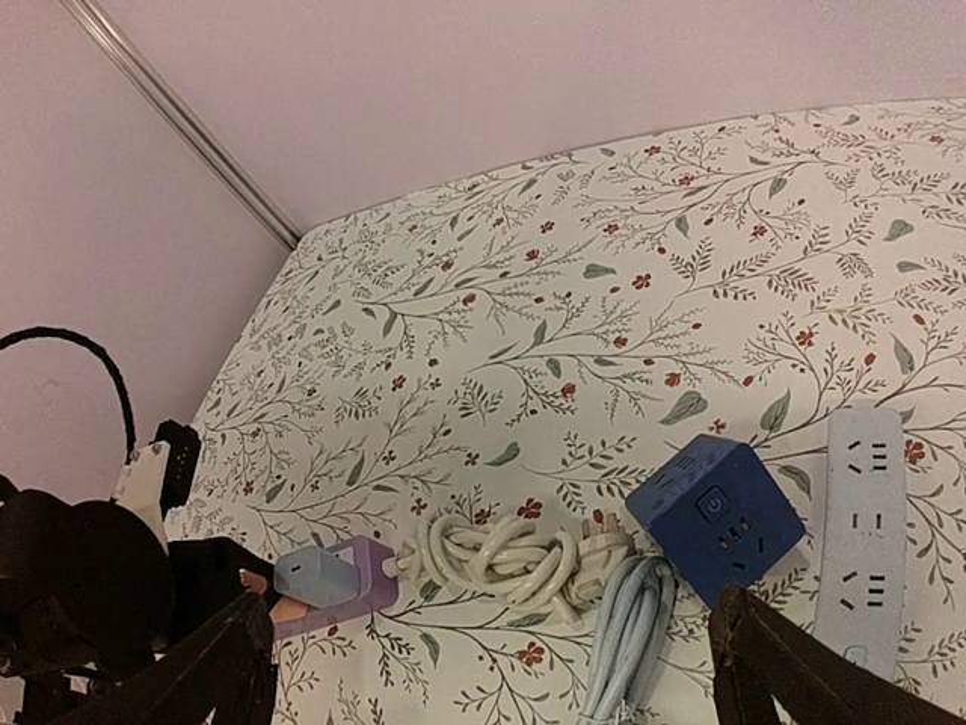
If the gripper and the white power strip were listed in the camera's left-to-right order, would the white power strip come first?

No.

If the gripper swept sideways toward the blue cube socket, which of its sides, left or right, would the gripper reach last, as seen from the camera?

Right.

If the gripper moved right, as seen from its wrist camera, would that carry it toward the white power strip?

Yes.

In the camera view, which side of the blue cube socket, right or left, faces away from the gripper?

Right.

